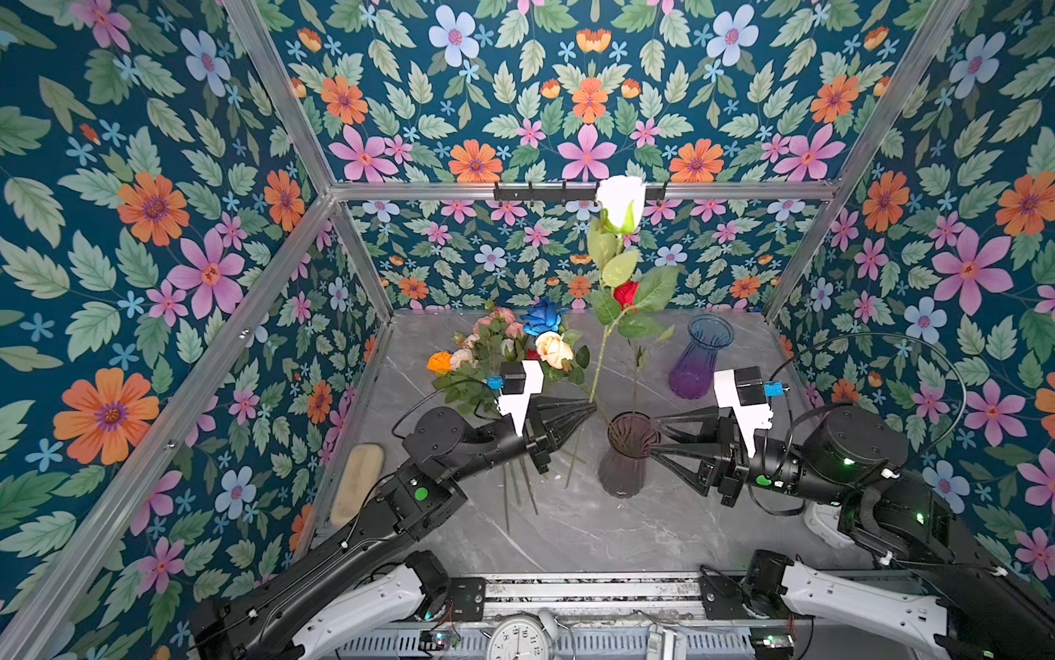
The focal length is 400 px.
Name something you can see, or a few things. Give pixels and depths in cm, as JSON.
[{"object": "dark pink ribbed glass vase", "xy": [633, 434], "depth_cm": 77.8}, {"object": "orange yellow artificial rose", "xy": [440, 362], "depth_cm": 105.0}, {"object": "blue artificial flower", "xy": [545, 317], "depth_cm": 61.1}, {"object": "aluminium front mounting rail", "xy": [578, 588], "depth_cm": 78.1}]
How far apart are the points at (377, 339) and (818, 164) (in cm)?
124.3
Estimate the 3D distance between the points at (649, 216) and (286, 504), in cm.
105.1
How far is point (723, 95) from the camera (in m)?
0.800
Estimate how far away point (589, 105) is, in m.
0.814
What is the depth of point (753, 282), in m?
1.178
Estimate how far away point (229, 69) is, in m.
0.685
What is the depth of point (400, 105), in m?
0.812
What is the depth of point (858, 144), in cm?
87.0
